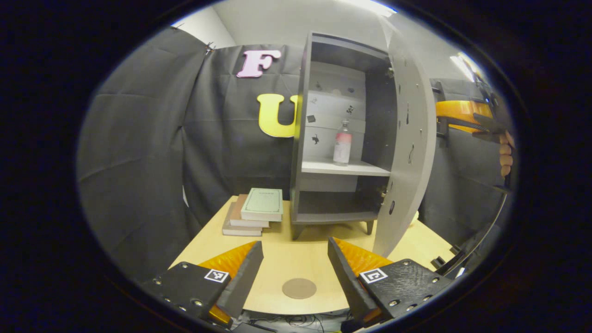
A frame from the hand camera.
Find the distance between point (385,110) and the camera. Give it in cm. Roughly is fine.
54 centimetres.
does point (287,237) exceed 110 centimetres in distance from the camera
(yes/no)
No.
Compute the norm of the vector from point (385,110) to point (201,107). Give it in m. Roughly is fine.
1.07 metres.
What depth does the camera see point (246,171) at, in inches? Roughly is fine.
36 inches.
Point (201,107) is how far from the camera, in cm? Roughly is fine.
76 centimetres.
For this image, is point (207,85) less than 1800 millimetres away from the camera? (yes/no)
Yes.
